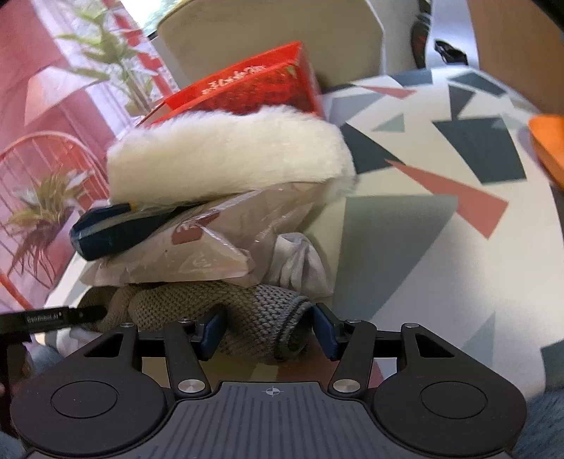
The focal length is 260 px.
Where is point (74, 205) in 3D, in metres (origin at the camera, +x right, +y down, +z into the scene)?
(-0.491, -0.105, 0.524)

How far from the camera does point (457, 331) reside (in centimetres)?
12.9

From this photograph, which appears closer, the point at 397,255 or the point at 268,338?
the point at 268,338

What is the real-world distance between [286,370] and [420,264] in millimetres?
122

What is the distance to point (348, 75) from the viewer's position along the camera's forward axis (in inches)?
18.92

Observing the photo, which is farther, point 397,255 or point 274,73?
point 274,73

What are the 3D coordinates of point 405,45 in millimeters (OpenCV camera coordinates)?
(880, -1298, 1145)

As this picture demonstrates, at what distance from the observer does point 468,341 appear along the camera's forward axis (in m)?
0.121

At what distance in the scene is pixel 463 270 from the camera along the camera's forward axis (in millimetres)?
151

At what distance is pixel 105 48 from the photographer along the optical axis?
54.0cm

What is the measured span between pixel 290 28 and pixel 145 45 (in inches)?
27.01

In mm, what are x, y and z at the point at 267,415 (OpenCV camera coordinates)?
(0, 36, 48)

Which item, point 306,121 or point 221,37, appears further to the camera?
point 221,37

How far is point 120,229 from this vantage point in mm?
204

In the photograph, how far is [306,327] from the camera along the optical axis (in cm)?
13.1

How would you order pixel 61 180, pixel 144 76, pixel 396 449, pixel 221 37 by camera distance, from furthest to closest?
pixel 144 76
pixel 61 180
pixel 221 37
pixel 396 449

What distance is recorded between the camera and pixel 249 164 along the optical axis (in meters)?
0.191

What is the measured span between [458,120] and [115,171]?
1.332 ft

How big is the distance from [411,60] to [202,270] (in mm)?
1901

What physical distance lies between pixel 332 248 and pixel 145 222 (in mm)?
161

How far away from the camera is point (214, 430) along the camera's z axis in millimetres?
42

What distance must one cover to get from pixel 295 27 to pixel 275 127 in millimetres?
374

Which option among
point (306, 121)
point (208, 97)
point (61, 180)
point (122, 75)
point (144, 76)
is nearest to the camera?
point (306, 121)
